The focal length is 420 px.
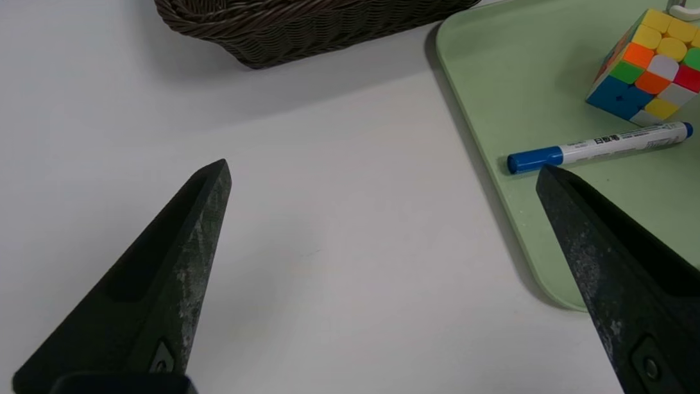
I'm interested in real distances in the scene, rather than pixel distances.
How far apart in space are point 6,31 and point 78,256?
26.0cm

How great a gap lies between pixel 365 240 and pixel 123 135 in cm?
22.9

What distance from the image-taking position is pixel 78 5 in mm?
410

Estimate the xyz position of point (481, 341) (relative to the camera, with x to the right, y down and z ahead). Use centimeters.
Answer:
(9.1, 10.0, 28.8)

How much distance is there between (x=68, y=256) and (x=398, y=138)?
0.915 feet

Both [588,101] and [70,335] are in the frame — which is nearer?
[70,335]

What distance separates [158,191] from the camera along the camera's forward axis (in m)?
0.338

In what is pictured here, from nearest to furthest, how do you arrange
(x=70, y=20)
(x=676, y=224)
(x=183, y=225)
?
(x=183, y=225)
(x=676, y=224)
(x=70, y=20)

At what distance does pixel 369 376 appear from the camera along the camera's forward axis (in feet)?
0.933

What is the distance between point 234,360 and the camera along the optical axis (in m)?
0.292

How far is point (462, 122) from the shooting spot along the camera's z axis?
34.4 centimetres

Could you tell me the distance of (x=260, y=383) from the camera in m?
0.286

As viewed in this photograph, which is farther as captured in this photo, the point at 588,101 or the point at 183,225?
the point at 588,101

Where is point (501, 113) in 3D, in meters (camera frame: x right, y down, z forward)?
(0.127, -0.070, 0.343)

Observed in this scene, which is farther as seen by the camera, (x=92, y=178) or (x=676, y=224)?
(x=92, y=178)

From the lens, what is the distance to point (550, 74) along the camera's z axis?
0.354m

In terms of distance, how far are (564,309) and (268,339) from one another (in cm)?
21.0

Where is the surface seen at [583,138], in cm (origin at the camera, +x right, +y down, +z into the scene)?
(19.0, -4.7, 33.2)

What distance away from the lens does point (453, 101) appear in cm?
35.1

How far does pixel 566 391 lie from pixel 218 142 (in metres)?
0.319

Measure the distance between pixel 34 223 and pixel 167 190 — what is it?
11.0 centimetres

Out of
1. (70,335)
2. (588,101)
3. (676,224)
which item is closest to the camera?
(70,335)

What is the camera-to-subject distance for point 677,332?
0.230 feet
